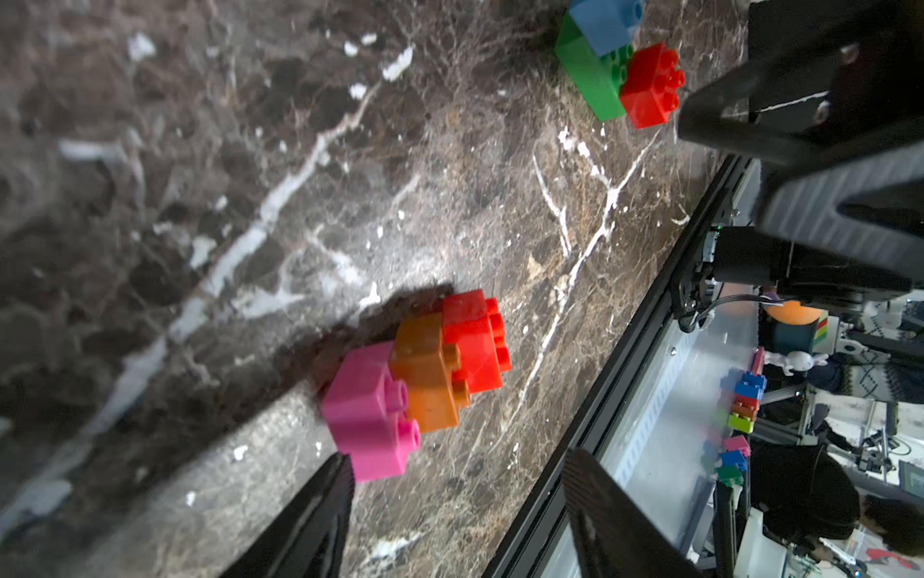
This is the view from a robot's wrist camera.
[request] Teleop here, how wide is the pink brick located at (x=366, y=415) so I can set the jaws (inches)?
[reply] 1.0 in, roughly.
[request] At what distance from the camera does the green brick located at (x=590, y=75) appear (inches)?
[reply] Close to 7.8 in.
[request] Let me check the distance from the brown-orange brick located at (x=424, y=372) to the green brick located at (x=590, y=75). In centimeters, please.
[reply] Straight line: 19.3 cm.
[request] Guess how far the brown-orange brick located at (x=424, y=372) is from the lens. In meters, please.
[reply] 0.117 m from the camera.
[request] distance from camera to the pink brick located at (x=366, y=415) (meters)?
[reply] The camera is 0.103 m from the pink brick located at (x=366, y=415).
